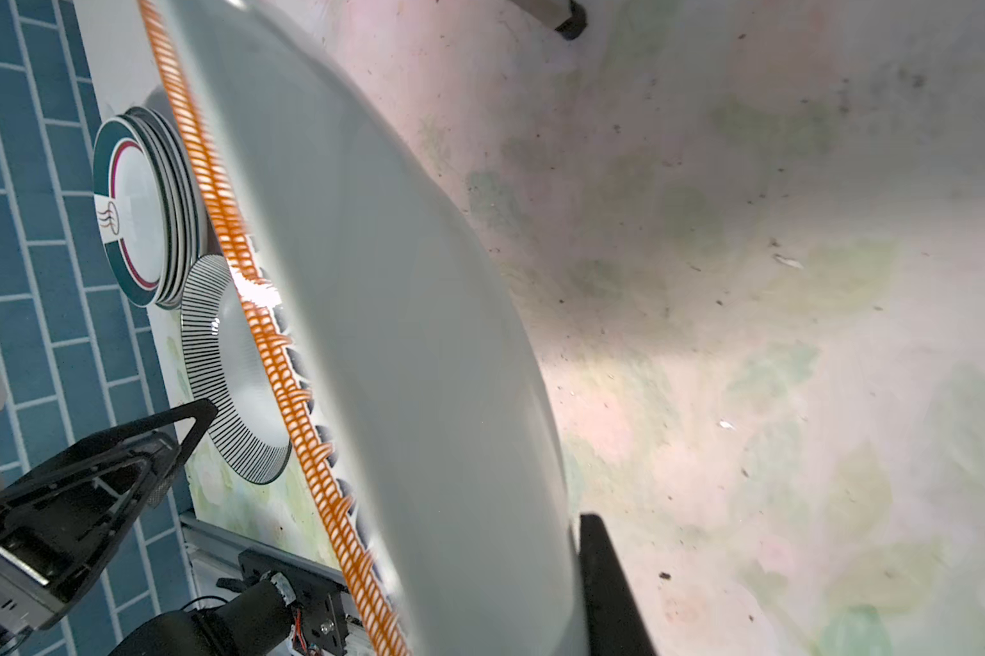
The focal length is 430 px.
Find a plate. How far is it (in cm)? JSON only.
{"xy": [228, 377], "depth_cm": 45.1}
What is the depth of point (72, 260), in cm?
58.5
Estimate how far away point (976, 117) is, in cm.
15.2
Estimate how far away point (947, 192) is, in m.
0.159
